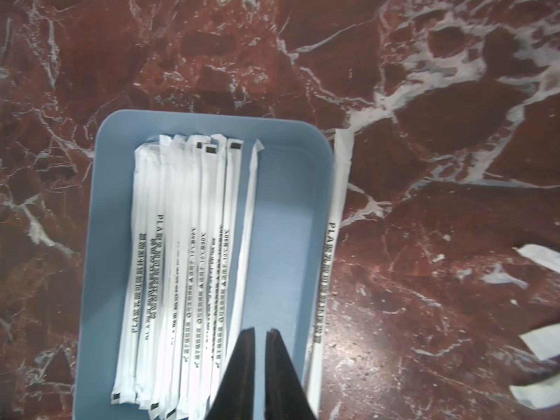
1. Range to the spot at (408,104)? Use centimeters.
18.6 cm
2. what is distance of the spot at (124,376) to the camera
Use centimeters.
21.5 cm
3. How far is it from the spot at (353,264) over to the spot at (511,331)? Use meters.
0.110 m
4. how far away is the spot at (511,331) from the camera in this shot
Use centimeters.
18.0 cm
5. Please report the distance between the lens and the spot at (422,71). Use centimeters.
18.4 cm
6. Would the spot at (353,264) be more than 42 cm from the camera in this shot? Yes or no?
no
